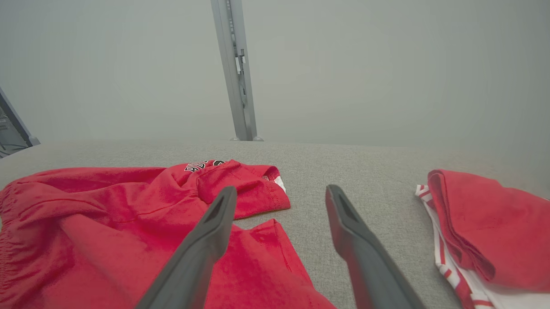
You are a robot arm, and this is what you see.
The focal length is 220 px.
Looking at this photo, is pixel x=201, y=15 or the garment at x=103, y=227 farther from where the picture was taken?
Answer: Pixel x=201, y=15, it's more distant.
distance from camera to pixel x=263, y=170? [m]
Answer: Close to 0.28 m.
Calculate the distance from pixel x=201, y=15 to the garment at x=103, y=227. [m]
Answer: Looks like 0.58 m.
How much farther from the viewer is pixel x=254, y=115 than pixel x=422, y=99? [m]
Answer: Pixel x=254, y=115 is farther by 0.13 m.
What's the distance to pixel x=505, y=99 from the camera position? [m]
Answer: It's about 0.52 m away.
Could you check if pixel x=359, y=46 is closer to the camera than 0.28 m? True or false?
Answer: False
